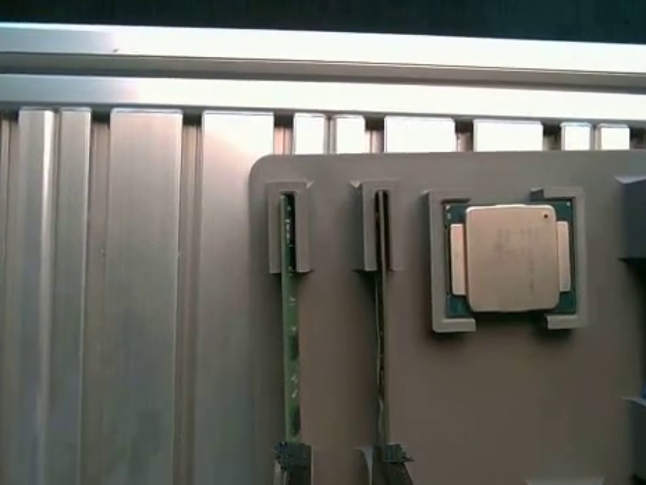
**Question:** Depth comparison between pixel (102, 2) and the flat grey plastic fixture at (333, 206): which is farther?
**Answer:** Pixel (102, 2).

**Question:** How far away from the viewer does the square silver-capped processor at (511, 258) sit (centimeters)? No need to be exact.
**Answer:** 22 cm.

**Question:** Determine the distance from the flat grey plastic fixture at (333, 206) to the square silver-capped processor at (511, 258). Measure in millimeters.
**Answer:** 76 mm.

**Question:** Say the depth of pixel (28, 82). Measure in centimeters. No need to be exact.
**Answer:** 24 cm.

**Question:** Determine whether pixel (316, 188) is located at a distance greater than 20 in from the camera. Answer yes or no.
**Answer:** No.

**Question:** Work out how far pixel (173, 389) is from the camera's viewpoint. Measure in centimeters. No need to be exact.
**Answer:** 23 cm.

